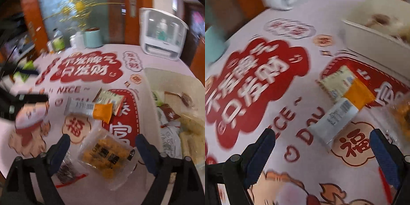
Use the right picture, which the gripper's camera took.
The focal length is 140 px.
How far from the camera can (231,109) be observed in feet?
0.982

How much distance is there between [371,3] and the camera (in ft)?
0.975

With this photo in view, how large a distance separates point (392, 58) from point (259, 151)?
0.272 m

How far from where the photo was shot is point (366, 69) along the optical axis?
270mm

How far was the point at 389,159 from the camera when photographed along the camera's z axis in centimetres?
7.3

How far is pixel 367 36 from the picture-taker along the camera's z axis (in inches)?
8.81

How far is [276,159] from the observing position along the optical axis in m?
0.229

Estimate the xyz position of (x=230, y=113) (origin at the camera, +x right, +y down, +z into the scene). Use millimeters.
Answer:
(-190, 29, 295)

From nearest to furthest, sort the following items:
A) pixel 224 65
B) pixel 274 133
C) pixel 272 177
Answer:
1. pixel 274 133
2. pixel 272 177
3. pixel 224 65

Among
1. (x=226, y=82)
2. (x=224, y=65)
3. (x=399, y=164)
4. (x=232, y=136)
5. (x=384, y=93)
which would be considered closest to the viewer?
(x=399, y=164)

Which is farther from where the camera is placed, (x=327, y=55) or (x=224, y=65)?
(x=224, y=65)

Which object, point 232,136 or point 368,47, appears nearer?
point 368,47

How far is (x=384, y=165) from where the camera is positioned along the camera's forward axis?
0.078 metres

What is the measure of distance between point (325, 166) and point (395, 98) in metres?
0.184

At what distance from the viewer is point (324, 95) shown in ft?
0.869

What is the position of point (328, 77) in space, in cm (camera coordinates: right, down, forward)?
(4.0, -5.0, 26.2)

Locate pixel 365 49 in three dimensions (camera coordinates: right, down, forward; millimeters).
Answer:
(124, -114, 258)

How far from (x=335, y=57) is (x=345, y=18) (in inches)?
3.67

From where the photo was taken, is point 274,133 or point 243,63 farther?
point 243,63

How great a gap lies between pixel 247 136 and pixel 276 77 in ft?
0.484

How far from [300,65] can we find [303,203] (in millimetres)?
287

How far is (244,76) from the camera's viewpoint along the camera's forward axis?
337 mm

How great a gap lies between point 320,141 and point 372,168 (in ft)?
0.330
